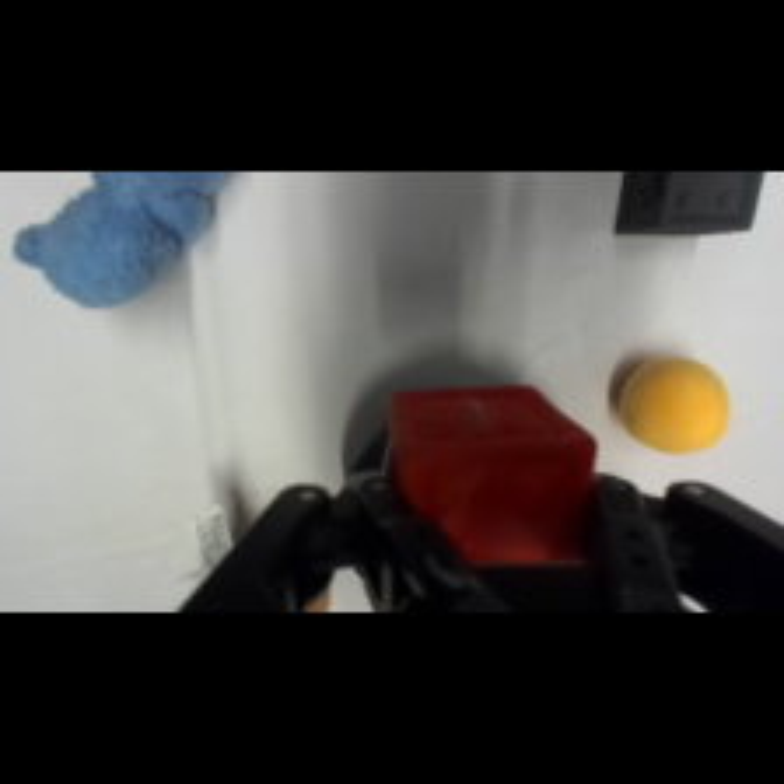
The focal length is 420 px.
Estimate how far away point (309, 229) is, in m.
0.296
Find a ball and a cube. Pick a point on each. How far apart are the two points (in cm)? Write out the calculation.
Ball: at (673, 400), depth ≈ 28.0 cm
Cube: at (488, 477), depth ≈ 12.6 cm
Offset in the image plane ≈ 15.9 cm
Depth offset = 28.0 - 12.6 = 15.4 cm
Distance = √(offset in the image plane² + depth offset²) = √(15.9² + 15.4²) = 22.1 cm
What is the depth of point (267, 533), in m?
0.099
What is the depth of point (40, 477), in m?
0.339
